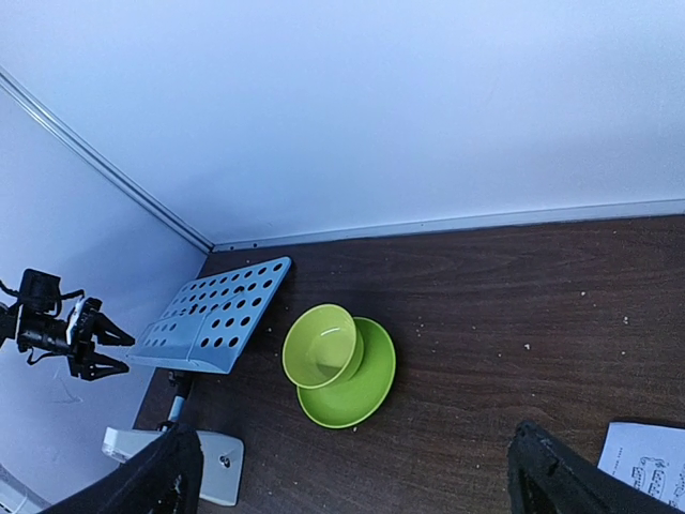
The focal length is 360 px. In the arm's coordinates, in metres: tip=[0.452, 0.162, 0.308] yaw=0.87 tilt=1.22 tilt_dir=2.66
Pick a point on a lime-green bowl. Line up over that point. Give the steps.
Lime-green bowl: pixel (324, 343)
Going straight down, the gripper lands at: (516, 485)
Gap right in the image ≈ -0.208 m
Gap up in the image ≈ 0.221 m
Image right, in the arm's axes = (cos(yaw), sin(yaw)) = (cos(0.87), sin(0.87)) = (0.645, 0.764)
Image up, in the arm's axes = (-sin(yaw), cos(yaw)) = (-0.764, 0.645)
Move = gap right × image right + gap up × image up = -0.208 × (0.645, 0.764) + 0.221 × (-0.764, 0.645) = (-0.303, -0.016) m
Goal = tip + move = (0.452, 0.162) + (-0.303, -0.016) = (0.149, 0.146) m
Distance to move = √((-0.303)² + (-0.016)²) = 0.303 m
Lined up before the move (within 0.02 m)? 0.303 ≥ 0.02, so no
